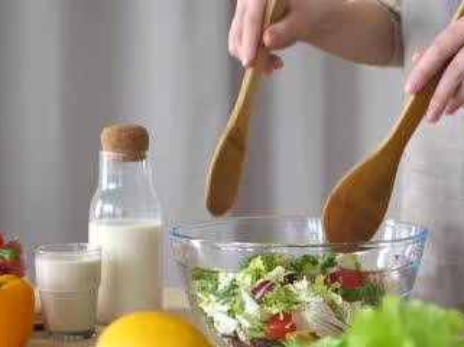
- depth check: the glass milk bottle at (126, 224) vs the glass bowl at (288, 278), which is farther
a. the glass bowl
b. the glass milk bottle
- b
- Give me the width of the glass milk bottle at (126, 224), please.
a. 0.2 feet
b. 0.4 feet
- a
